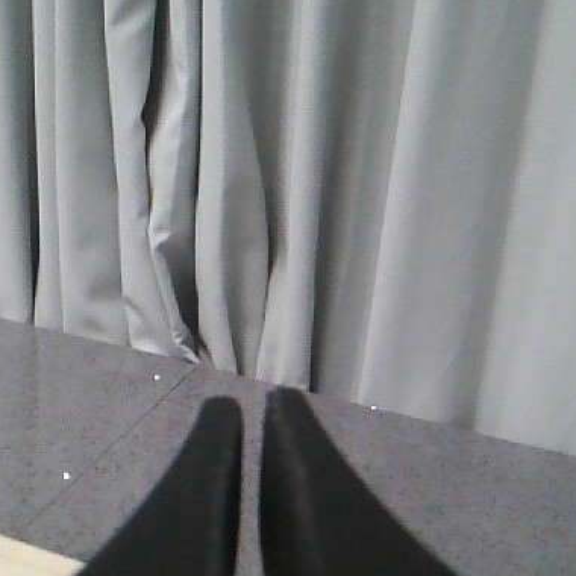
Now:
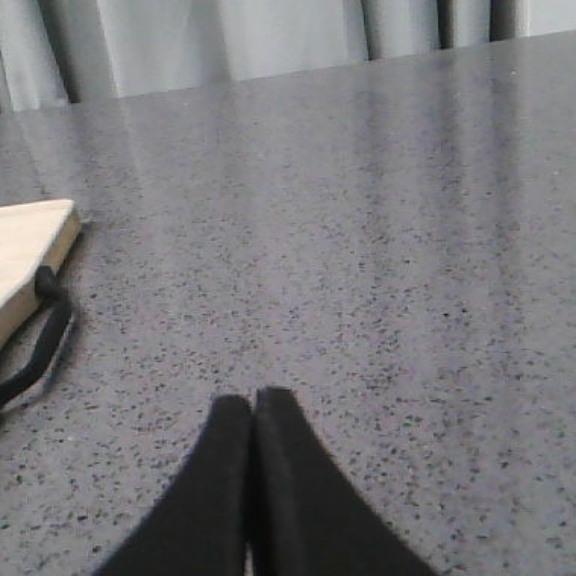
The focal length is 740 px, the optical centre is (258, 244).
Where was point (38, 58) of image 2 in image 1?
[296, 344]
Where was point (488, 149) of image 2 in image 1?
out of view
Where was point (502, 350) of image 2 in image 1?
out of view
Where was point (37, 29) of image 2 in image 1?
[305, 319]
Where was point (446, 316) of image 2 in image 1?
out of view
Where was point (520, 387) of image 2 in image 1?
out of view
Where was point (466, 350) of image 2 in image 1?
out of view
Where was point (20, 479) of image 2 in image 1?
out of view
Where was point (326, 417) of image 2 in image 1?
out of view
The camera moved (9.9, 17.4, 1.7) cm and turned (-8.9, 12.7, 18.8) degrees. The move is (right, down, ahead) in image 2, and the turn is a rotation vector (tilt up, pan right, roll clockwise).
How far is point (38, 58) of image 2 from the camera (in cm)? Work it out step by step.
Match in image 1: (296, 344)
Lens distortion: small
With the camera's turn undone = (296, 344) rotated by (8.9, -12.7, -18.8) degrees = (145, 240)
Parallax in y = 240 - 58 = 182 px
Pixels from centre = 240 - 244 = -4 px
Depth = (focal length × move down - pixels from centre × move ahead) / parallax = (740 × 17.4 - (-4) × 1.7) / 182 = (12876 - (-6.8)) / 182 = 12882.8 / 182 = 70.8 cm
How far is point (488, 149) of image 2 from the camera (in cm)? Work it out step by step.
Match in image 1: out of view, so can't triangulate
Estimated depth ≈ 44.7 cm
